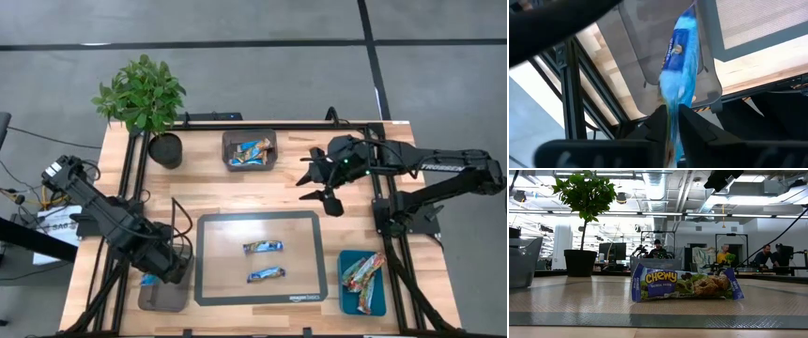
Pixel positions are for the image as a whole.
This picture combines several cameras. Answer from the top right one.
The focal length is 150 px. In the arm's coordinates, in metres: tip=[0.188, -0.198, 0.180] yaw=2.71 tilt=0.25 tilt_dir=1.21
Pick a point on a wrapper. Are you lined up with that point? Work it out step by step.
Wrapper: pixel (671, 105)
Going straight down, the gripper lands at: (673, 111)
Error right in the image ≈ -0.002 m
Error up in the image ≈ 0.013 m
Image right, in the arm's axes = (cos(yaw), sin(yaw)) = (cos(2.71), sin(2.71)) = (-0.908, 0.418)
Image up, in the arm's axes = (-sin(yaw), cos(yaw)) = (-0.418, -0.908)
Move = error right · image right + error up · image up = -0.002 · (-0.908, 0.418) + 0.013 · (-0.418, -0.908) = (-0.004, -0.013) m
New position = tip + move = (0.188, -0.198) + (-0.004, -0.013) = (0.184, -0.211) m
Length of the move = √((-0.004)² + (-0.013)²) = 0.014 m
Lined up (within 0.02 m)? 0.014 < 0.02, so yes
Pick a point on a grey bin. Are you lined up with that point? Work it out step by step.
Grey bin: pixel (649, 56)
Going straight down, the gripper lands at: (673, 111)
Error right in the image ≈ -0.027 m
Error up in the image ≈ -0.041 m (measured parallel to the ground, though from here the point appears above the landing spot)
Image right, in the arm's axes = (cos(yaw), sin(yaw)) = (cos(2.71), sin(2.71)) = (-0.908, 0.418)
Image up, in the arm's axes = (-sin(yaw), cos(yaw)) = (-0.418, -0.908)
Move = error right · image right + error up · image up = -0.027 · (-0.908, 0.418) + (-0.041) · (-0.418, -0.908) = (0.042, 0.026) m
New position = tip + move = (0.188, -0.198) + (0.042, 0.026) = (0.230, -0.172) m
Length of the move = √(0.042² + 0.026²) = 0.049 m
Lined up (within 0.02 m)? 0.049 ≥ 0.02, so no
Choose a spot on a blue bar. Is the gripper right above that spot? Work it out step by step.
Blue bar: pixel (679, 51)
Going straight down, the gripper lands at: (673, 111)
Error right in the image ≈ 0.006 m
Error up in the image ≈ 0.036 m
Image right, in the arm's axes = (cos(yaw), sin(yaw)) = (cos(2.71), sin(2.71)) = (-0.908, 0.418)
Image up, in the arm's axes = (-sin(yaw), cos(yaw)) = (-0.418, -0.908)
Move = error right · image right + error up · image up = 0.006 · (-0.908, 0.418) + 0.036 · (-0.418, -0.908) = (-0.020, -0.030) m
New position = tip + move = (0.188, -0.198) + (-0.020, -0.030) = (0.168, -0.228) m
Length of the move = √((-0.020)² + (-0.030)²) = 0.036 m
Lined up (within 0.02 m)? 0.036 ≥ 0.02, so no
